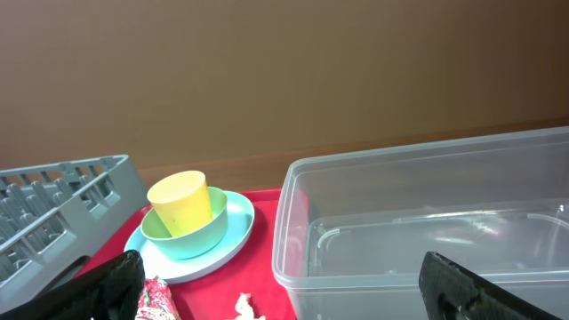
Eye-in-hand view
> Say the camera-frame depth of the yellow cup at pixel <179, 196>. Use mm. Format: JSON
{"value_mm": 352}
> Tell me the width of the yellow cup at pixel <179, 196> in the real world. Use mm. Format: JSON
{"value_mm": 64}
